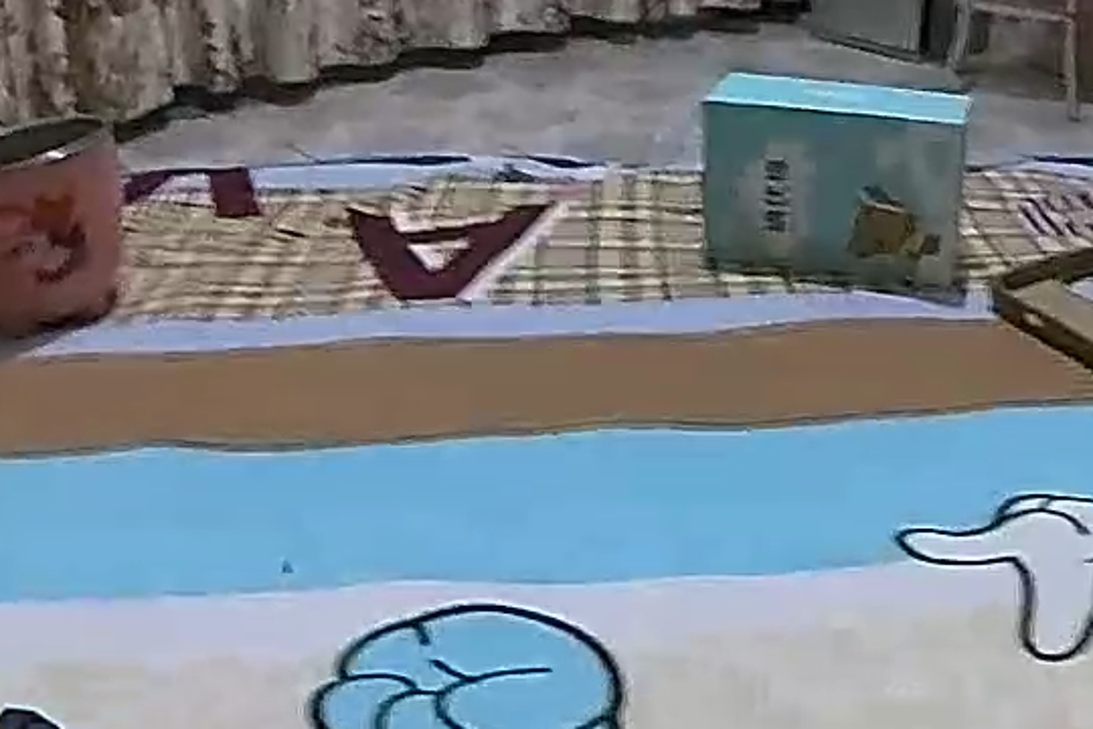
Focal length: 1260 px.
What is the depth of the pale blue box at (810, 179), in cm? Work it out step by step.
Physical span ~ 10.6 cm
Edges: (705, 169), (960, 194)
Span in pixels = sqrt((960 - 705)**2 + (194 - 169)**2) = 256 px
Depth = focal length * physical span / span in pixels = 1260 * 10.6 / 256 = 52.2 cm
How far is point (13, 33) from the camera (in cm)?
218.9
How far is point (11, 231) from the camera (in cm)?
44.1
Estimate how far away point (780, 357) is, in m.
0.444
